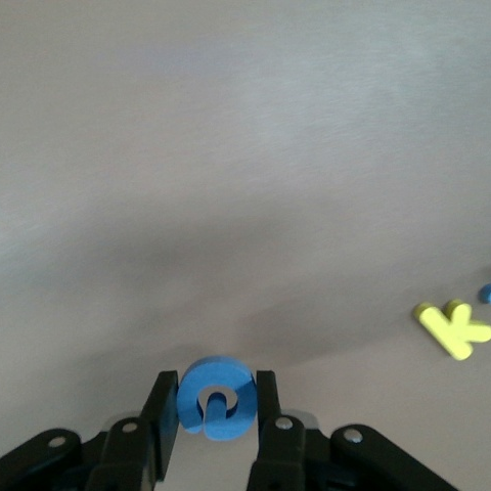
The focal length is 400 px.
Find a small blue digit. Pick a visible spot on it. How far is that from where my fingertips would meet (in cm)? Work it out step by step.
Where the fingertips would meet: at (216, 391), depth ≈ 16.4 cm
Small blue digit: at (223, 423), depth ≈ 15.1 cm
Forward = object depth - fingertip depth = 15.1 - 16.4 = -1.3 cm
Right of the fingertips ≈ 0.4 cm
Down from the fingertips ≈ 0.8 cm
Distance = √(forward² + right² + down²) = √((-1.3)² + 0.4² + 0.8²) = 1.6 cm
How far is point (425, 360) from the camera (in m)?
0.199
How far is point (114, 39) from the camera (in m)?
0.173
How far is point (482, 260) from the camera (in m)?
0.190
